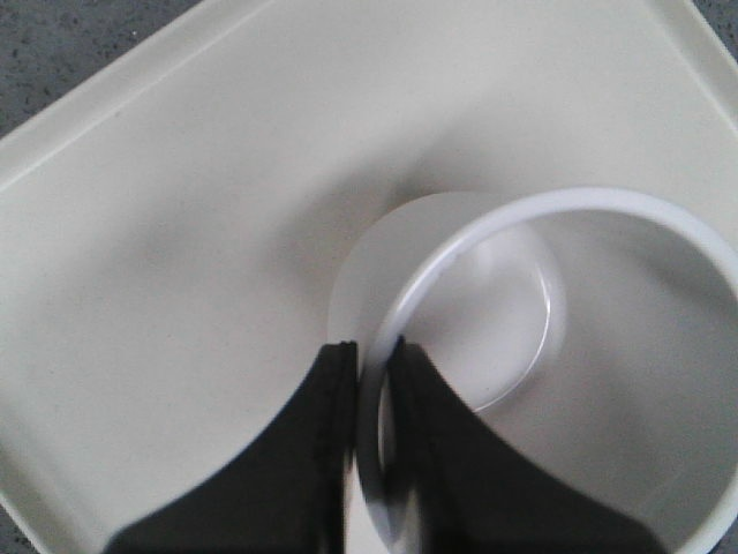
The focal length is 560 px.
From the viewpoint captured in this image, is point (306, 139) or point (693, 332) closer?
point (693, 332)

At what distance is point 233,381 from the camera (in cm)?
20.7

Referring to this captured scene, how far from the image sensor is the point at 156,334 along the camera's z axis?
0.205 m

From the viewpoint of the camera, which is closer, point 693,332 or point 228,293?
point 693,332

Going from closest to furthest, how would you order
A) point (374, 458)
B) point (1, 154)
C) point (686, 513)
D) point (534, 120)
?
point (374, 458) < point (686, 513) < point (1, 154) < point (534, 120)

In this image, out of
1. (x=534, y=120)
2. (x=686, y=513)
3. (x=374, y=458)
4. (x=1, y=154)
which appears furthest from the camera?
(x=534, y=120)

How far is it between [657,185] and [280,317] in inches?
6.20

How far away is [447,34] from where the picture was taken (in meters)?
0.222

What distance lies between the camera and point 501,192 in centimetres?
22.1

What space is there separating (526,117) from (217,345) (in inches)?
5.79

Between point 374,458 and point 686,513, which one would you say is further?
point 686,513

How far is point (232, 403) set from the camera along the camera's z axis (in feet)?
0.679

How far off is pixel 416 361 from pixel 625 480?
0.086 m

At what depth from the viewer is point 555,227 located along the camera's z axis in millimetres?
179

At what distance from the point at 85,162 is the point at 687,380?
0.672 ft

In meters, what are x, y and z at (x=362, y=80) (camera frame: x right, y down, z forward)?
(-0.003, -0.066, 0.218)

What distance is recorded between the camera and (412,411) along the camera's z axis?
0.090m

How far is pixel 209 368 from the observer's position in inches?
8.14

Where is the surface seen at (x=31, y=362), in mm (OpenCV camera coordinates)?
(-119, 39, 201)

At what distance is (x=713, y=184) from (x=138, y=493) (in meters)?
0.248

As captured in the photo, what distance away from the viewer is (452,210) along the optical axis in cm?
18.5

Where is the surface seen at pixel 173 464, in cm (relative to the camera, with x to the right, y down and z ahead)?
(-7.0, 7.6, 20.4)

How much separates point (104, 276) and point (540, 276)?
154 millimetres
